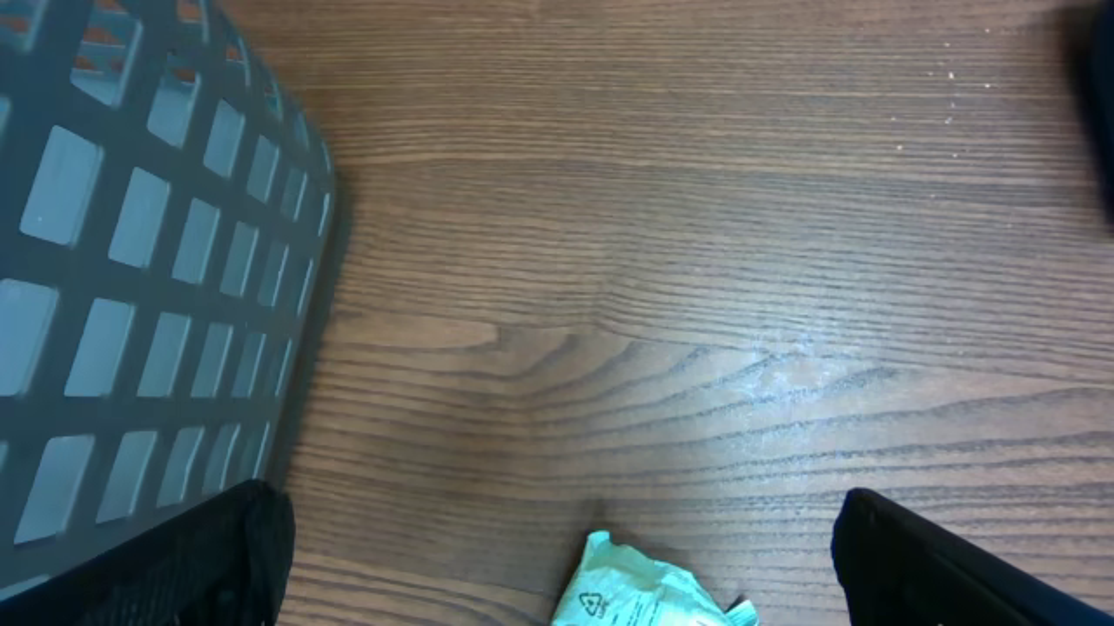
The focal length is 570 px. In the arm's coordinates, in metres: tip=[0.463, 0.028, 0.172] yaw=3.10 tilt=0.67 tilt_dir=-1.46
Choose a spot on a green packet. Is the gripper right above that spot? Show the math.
Green packet: pixel (629, 590)
Where the gripper would land: (600, 460)
Gap right in the picture: about 0.013 m
Gap up in the picture: about -0.051 m
Picture right, in the arm's axes = (cos(yaw), sin(yaw)) = (cos(3.10), sin(3.10)) = (-0.999, 0.042)
Picture up, in the arm's axes = (-sin(yaw), cos(yaw)) = (-0.042, -0.999)
Move = gap right * picture right + gap up * picture up = 0.013 * (-0.999, 0.042) + (-0.051) * (-0.042, -0.999) = (-0.011, 0.051) m
New position = tip + move = (0.463, 0.028) + (-0.011, 0.051) = (0.452, 0.079) m
Distance to move = sqrt((-0.011)^2 + 0.051^2) = 0.052 m
Lined up (within 0.02 m)? 0.052 >= 0.02, so no
